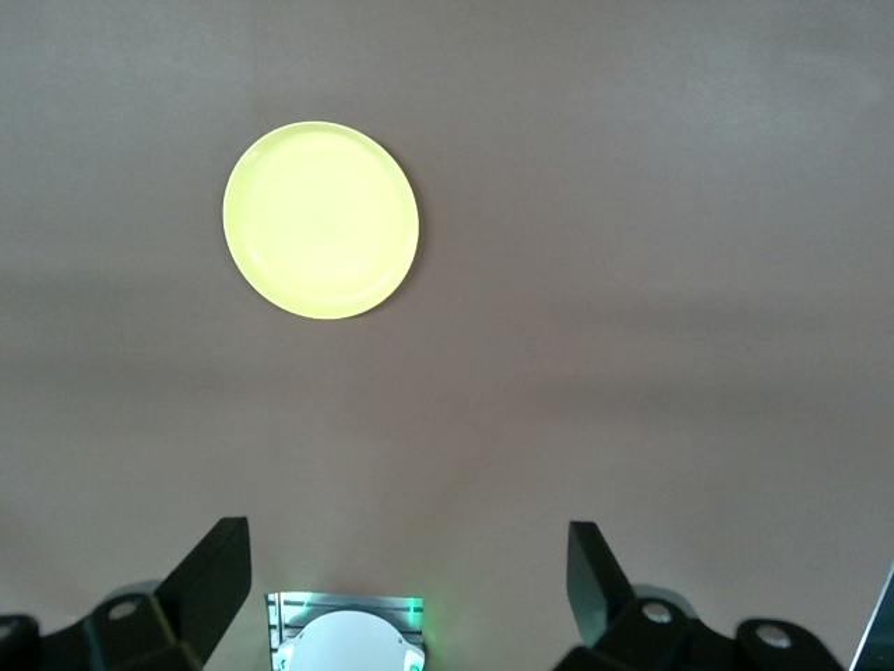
<question>Which side would I find the yellow plate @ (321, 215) on relative to my fingers, left or right? Reply in plain English.</question>
<answer>left</answer>
<question>In gripper-forward terms, how far away is the yellow plate from the tips? Reply in plain English.</question>
<answer>380 mm.</answer>
<question>In the gripper's camera frame: up or down to point at the yellow plate? Reply in plain English.</question>
<answer>Up, in its own frame.</answer>
